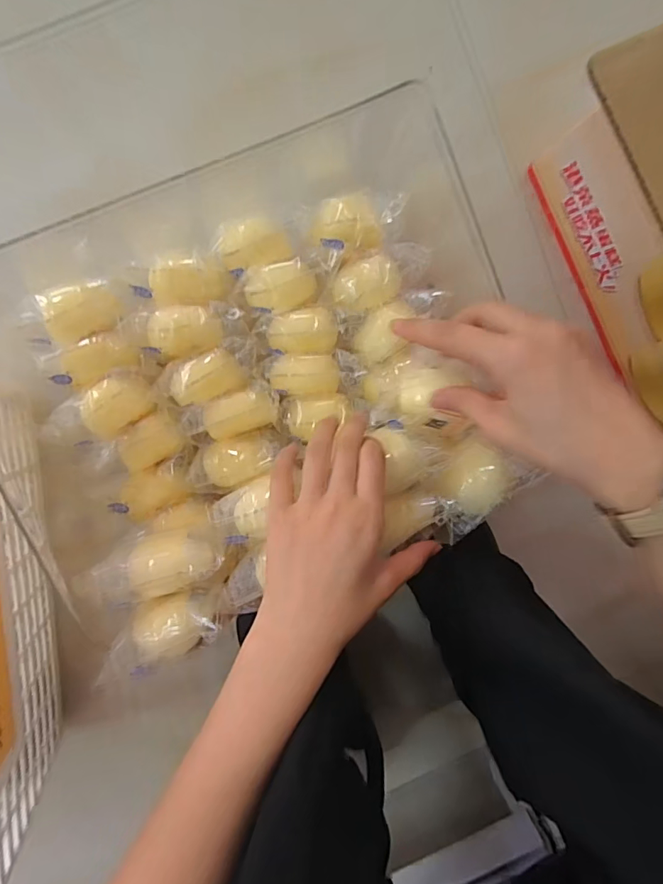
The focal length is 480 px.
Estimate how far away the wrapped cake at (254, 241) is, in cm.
36.9
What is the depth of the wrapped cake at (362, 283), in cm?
37.6
